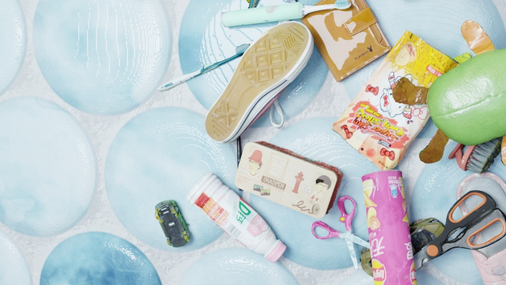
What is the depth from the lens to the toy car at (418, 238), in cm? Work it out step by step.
Opposite edges: (360, 265), (442, 223)
Real span across the line of sight ≈ 15.8 cm
Apparent span = √((442 - 360)² + (265 - 223)²) = 92 px
Focal length ≈ 500 px
Depth = focal length · real span / apparent span = 500 · 15.8 / 92 = 85.9 cm
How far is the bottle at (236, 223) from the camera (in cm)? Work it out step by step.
Opposite edges: (195, 183), (281, 255)
Real span across the line of sight ≈ 20.0 cm
Apparent span = √((281 - 195)² + (255 - 183)²) = 112 px
Depth = focal length · real span / apparent span = 500 · 20.0 / 112 = 89.3 cm
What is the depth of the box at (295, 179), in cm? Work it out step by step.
Opposite edges: (239, 161), (336, 197)
Real span across the line of sight ≈ 17.9 cm
Apparent span = √((336 - 239)² + (197 - 161)²) = 103 px
Depth = focal length · real span / apparent span = 500 · 17.9 / 103 = 86.9 cm
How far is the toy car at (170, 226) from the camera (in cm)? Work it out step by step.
Opposite edges: (162, 201), (183, 246)
Real span across the line of sight ≈ 9.1 cm
Apparent span = √((183 - 162)² + (246 - 201)²) = 50 px
Depth = focal length · real span / apparent span = 500 · 9.1 / 50 = 91.0 cm
